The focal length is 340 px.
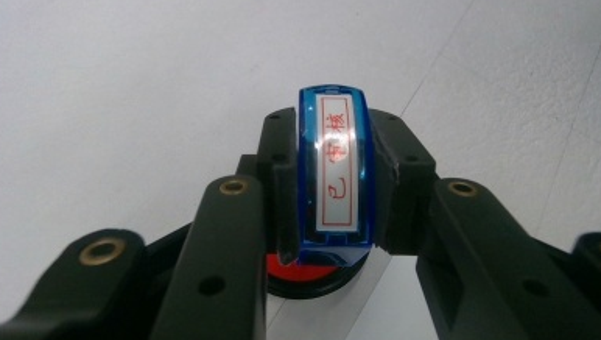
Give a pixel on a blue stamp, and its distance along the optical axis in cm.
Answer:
(335, 170), 9.9 cm

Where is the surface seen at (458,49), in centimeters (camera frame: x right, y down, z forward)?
(10.4, -8.0, 22.0)

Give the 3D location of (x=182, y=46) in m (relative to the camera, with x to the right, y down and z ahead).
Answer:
(-0.070, -0.073, 0.201)

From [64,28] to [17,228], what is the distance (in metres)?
0.118

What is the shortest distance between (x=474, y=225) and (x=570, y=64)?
0.231 m

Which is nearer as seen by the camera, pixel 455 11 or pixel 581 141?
pixel 581 141

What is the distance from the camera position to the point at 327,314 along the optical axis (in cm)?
14.9

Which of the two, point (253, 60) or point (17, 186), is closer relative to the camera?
point (17, 186)

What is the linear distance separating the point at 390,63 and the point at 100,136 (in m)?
0.170

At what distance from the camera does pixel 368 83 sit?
0.202 metres

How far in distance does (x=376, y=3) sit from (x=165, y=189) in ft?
0.595

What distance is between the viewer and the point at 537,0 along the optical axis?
246 millimetres

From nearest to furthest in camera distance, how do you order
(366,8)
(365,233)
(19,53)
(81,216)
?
(365,233), (81,216), (19,53), (366,8)

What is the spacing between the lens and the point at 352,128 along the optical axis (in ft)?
0.333

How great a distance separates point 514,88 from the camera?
0.692ft

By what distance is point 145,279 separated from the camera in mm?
65

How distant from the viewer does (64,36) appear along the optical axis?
19.6 cm

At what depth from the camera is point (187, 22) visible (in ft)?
0.683
